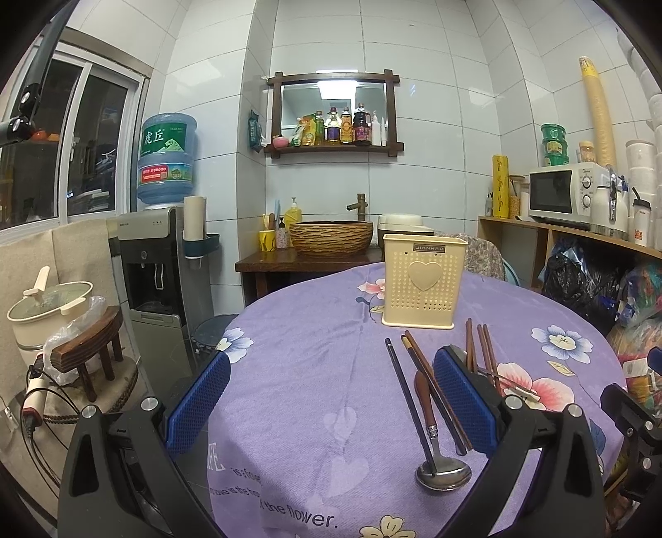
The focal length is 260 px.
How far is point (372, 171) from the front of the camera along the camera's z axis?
4.333 feet

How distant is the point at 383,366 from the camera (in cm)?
32.0

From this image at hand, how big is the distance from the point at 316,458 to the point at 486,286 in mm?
629

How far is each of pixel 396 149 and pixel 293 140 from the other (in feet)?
1.842

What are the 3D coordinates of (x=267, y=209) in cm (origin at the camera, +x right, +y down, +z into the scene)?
(-37.1, -39.5, 139.8)

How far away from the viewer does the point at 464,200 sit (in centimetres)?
132.5

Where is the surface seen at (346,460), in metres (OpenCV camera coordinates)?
(0.013, 0.158, 0.177)

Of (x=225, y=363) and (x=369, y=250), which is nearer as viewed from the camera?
(x=225, y=363)

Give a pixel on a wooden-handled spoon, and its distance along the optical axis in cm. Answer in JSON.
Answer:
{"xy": [432, 418], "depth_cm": 21.6}

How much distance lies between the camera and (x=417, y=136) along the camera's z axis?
1.246 m

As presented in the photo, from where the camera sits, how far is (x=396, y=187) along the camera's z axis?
4.384ft

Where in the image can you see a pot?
(45,306)

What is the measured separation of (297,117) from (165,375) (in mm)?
1526

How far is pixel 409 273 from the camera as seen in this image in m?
0.400

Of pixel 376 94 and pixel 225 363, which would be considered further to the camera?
pixel 376 94

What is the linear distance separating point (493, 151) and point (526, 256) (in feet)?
2.288

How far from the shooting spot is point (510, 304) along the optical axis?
0.487 meters

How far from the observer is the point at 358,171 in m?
1.326

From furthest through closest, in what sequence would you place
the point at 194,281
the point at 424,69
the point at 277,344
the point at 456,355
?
1. the point at 424,69
2. the point at 194,281
3. the point at 277,344
4. the point at 456,355

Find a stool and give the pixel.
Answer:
(89, 352)

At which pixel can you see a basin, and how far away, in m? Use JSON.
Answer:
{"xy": [331, 236], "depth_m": 0.994}

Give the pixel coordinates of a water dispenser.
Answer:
(157,257)
